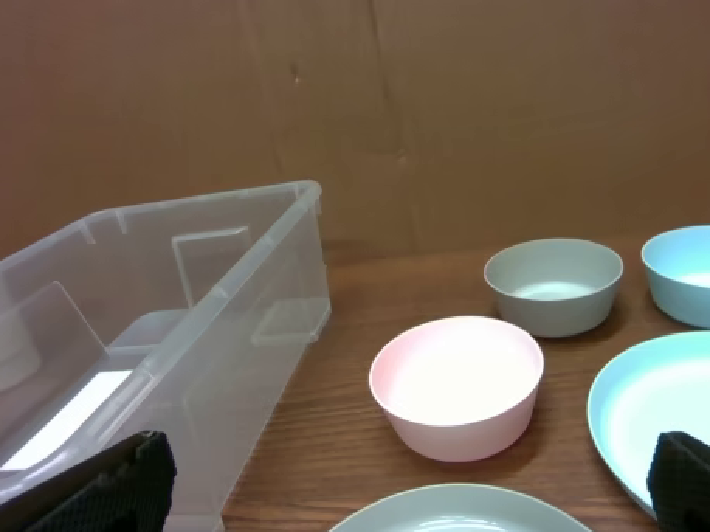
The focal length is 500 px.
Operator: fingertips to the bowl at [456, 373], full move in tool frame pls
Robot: 3.9 centimetres right, then 16.0 centimetres down, then 25.5 centimetres forward
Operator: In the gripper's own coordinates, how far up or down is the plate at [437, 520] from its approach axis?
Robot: 17.3 centimetres down
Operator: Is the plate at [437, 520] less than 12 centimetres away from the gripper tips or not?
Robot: no
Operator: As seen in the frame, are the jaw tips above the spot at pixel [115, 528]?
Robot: yes
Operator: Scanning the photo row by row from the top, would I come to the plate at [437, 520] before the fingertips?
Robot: no
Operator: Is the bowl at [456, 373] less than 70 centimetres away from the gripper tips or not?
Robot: yes
